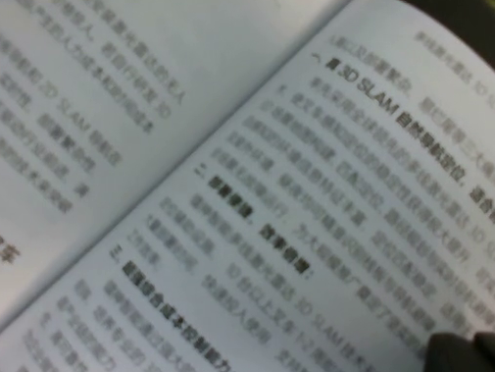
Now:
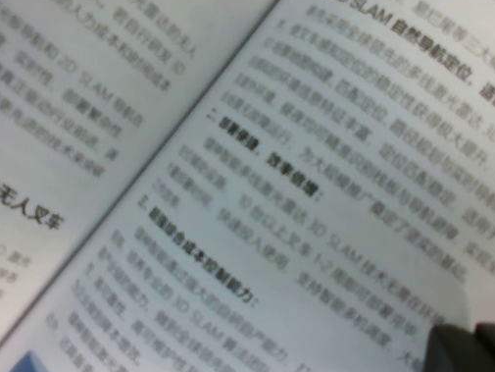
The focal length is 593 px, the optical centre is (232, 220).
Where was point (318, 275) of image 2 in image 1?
[298, 353]
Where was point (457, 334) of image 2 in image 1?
on the gripper
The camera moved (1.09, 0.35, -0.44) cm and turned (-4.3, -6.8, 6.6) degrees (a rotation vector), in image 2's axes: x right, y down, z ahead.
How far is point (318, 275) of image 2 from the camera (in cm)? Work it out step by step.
Match in image 1: (298, 353)
Lens distortion: small
With the camera's turn undone = (298, 353) rotated by (4.3, 6.8, -6.6) degrees = (382, 297)
Shift in x = 382 − 318 = 64 px
Pixels from centre = 382 − 232 = 150 px
Depth = (focal length × move right − pixels from centre × move ahead) / shift = (593 × 1.09 − 150 × (-0.44)) / 64 = (646.37 − (-66)) / 64 = 712.37 / 64 = 11.1 cm
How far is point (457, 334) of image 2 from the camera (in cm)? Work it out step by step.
Match in image 1: it moves with the camera, so can't triangulate
Depth ≈ 11.5 cm
